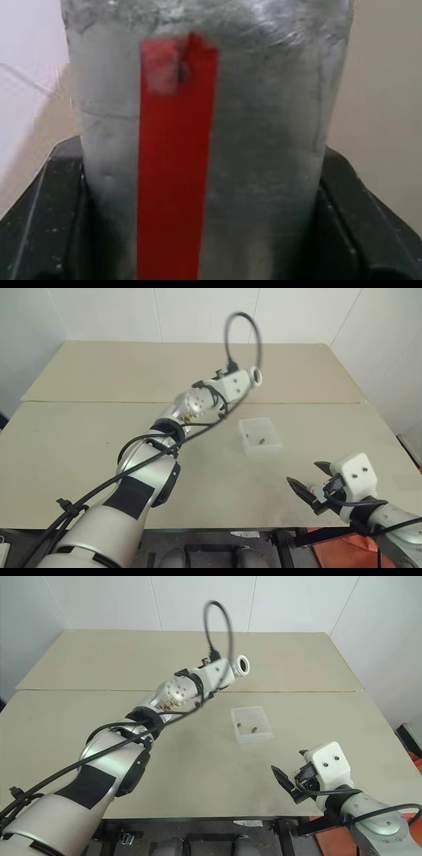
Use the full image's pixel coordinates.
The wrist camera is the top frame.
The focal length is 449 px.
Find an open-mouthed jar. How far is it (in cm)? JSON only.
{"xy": [204, 95], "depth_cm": 5.8}
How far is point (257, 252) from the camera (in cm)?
6.7
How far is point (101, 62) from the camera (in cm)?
6.2
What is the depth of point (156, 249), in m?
0.065
